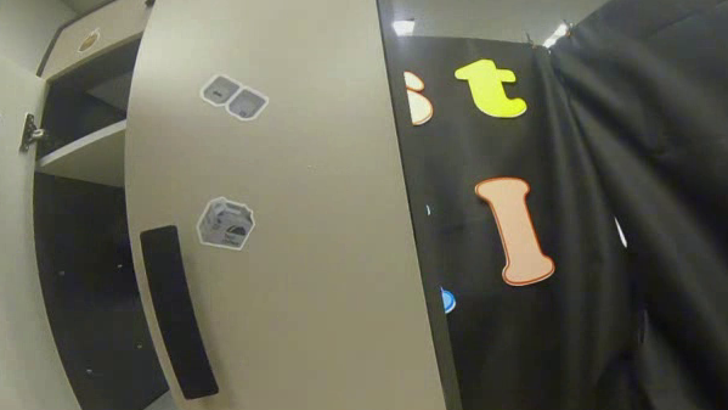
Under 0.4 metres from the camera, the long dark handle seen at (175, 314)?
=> yes
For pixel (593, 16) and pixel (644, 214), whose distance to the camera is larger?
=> pixel (593, 16)
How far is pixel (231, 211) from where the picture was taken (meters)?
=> 0.304 metres
